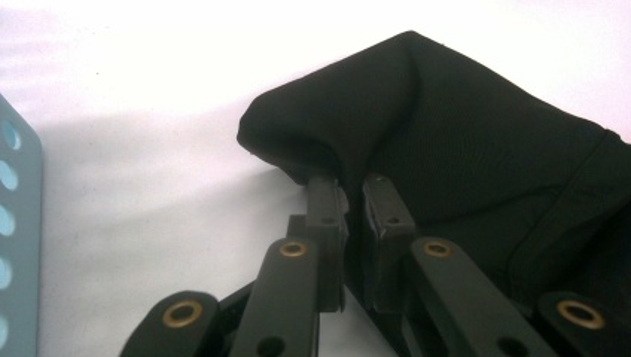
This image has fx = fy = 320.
Input: How far is point column 103, row 271 away from point column 395, row 66? In centimetres, please.
Output: 15.0 centimeters
Input: When you look at this picture and think about how far things are from the camera, which would you say is nearer, point column 337, row 176 or point column 395, row 66?
Output: point column 337, row 176
Input: Point column 103, row 271 — depth? In centimetres, please.
Output: 11.2 centimeters
Input: Which sits closer to the camera, point column 137, row 92 or point column 308, row 104, in this frame?
Output: point column 308, row 104
Input: Estimate depth: point column 225, row 191. In centimetres, please.
Output: 13.4 centimeters
Input: i need the depth for point column 374, row 158
In centimetres, please.
Output: 13.3 centimeters
